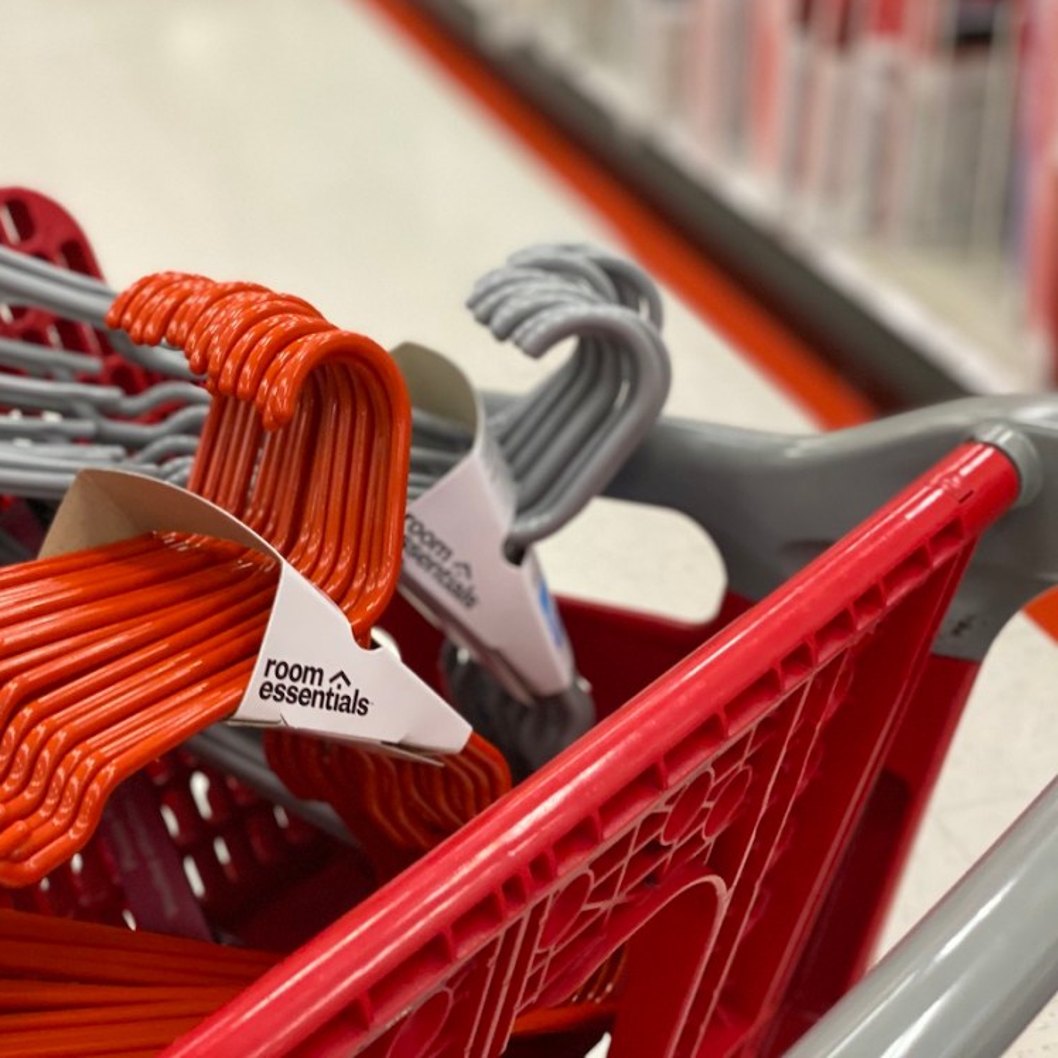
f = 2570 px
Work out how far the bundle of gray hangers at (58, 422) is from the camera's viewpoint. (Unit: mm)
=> 945 mm
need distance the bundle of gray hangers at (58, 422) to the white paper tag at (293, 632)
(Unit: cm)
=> 20.0 cm
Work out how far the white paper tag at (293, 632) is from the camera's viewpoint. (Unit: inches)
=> 30.7 in
